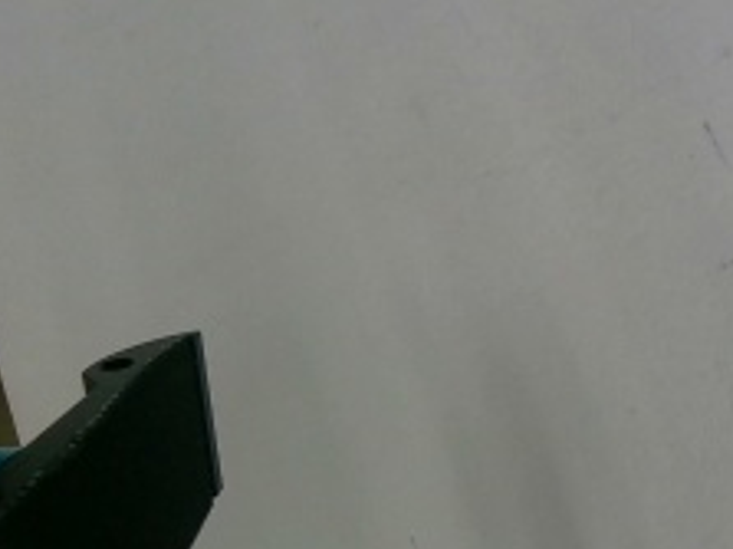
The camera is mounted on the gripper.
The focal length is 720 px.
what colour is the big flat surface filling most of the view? It's a pale grey or off-white.
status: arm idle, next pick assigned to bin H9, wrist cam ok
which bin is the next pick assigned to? H9
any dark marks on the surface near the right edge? yes, a few thin ones
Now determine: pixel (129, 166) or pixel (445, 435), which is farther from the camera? Pixel (129, 166) is further away.
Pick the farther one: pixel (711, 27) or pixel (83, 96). My answer is pixel (83, 96).
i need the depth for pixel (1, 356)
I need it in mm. Close to 245 mm.
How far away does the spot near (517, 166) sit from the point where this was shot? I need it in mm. I'd estimate 227 mm.
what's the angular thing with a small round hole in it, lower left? probably a gripper finger
